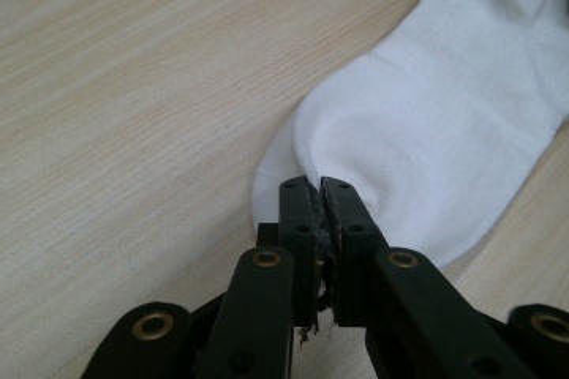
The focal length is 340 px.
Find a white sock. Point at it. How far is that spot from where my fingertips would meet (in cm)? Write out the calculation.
Where the fingertips would meet: at (313, 212), depth ~ 11.4 cm
White sock: at (427, 123), depth ~ 13.1 cm
Forward = object depth - fingertip depth = 13.1 - 11.4 = 1.7 cm
Right of the fingertips ~ 4.5 cm
Down from the fingertips ~ -3.3 cm
Distance = sqrt(forward**2 + right**2 + down**2) = sqrt(1.7**2 + 4.5**2 + (-3.3)**2) = 5.8 cm
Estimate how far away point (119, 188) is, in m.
0.119
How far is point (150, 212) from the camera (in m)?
0.117
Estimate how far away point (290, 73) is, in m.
0.148
